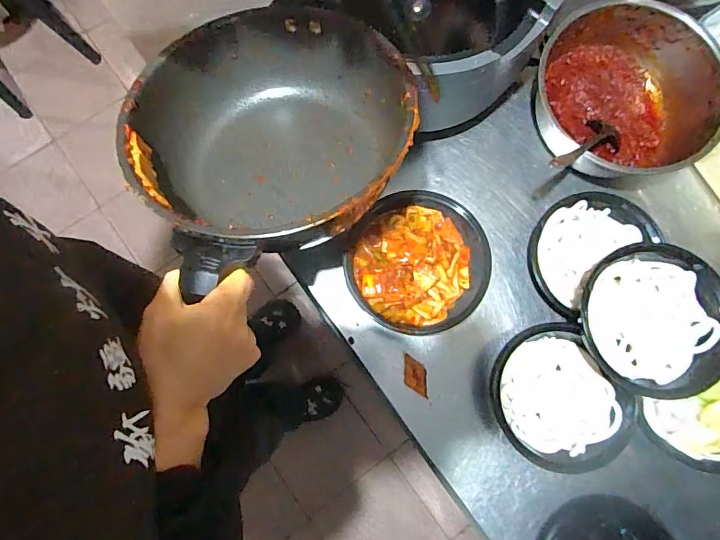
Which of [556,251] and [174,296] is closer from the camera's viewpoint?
[174,296]

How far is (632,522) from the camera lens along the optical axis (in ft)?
1.781

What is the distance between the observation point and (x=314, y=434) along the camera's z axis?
139.2 cm

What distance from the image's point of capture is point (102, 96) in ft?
5.434

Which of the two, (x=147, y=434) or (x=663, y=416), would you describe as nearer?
(x=147, y=434)

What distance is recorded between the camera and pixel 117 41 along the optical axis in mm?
1686

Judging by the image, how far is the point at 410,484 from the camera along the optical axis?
1350 mm

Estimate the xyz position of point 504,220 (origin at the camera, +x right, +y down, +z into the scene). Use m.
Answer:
(0.208, -0.071, 0.622)

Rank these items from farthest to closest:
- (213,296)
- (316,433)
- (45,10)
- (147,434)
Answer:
1. (45,10)
2. (316,433)
3. (213,296)
4. (147,434)

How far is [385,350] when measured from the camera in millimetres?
587

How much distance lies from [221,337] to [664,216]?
2.194 ft

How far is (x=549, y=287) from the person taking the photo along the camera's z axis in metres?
0.564

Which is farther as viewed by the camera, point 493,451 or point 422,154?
point 422,154

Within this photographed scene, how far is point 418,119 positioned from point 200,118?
0.935ft

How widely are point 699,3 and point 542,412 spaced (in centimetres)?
59.4

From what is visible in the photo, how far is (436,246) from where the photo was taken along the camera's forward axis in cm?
51.5

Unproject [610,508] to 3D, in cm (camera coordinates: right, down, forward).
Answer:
(32.2, 30.7, 54.9)

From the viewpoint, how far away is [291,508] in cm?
138.3

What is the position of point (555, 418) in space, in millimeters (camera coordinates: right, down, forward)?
(246, 188, 540)

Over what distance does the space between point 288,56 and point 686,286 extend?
534 mm

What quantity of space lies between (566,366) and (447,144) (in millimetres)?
351

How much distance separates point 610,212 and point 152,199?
0.560m

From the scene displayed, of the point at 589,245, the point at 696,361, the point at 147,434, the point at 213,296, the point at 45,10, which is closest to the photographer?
the point at 147,434
